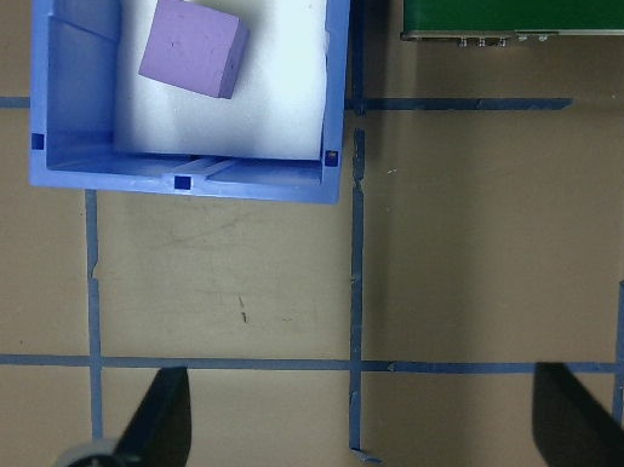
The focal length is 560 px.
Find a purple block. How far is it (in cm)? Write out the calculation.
Position in the image: (195, 46)
Endpoints: (184, 87), (206, 7)
Size in pixels = √((206 - 184)² + (87 - 7)²) = 83 px
True size ≈ 6.0 cm
Depth = focal length × true size / size in pixels = 560 × 6.0 / 83 = 40.5 cm
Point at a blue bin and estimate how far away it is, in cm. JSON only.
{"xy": [76, 26], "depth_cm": 39.8}
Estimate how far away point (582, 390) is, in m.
0.125
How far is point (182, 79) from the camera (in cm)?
41.0
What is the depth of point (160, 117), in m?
0.468
